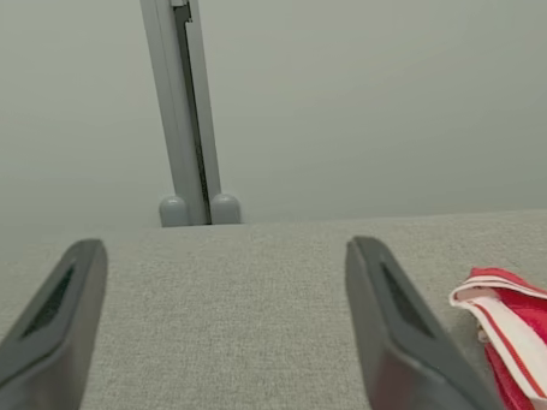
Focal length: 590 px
How much extra depth does the spot at [165, 18] have over the spot at [518, 386]?
(1) 103.6 cm
(2) 157.0 cm
(3) 45.1 cm
(4) 68.4 cm
(3)
If you measured straight from the spot at [28, 170] to the spot at [5, 160] with a ruler, what would you get?
(1) 1.7 cm
(2) 0.9 cm
(3) 3.4 cm
(4) 0.4 cm
(3)
In the actual world, the spot at [396, 192] is how far from the spot at [518, 386]?
(1) 31.3 cm
(2) 18.0 cm
(3) 54.3 cm
(3)
what's the real distance the spot at [271, 131] to the spot at [22, 155]
(1) 34.0 cm
(2) 69.8 cm
(3) 143.3 cm
(4) 16.5 cm
(1)
I'd like the distance from the camera to the spot at [271, 131].
(1) 74.9 cm
(2) 156.0 cm
(1)
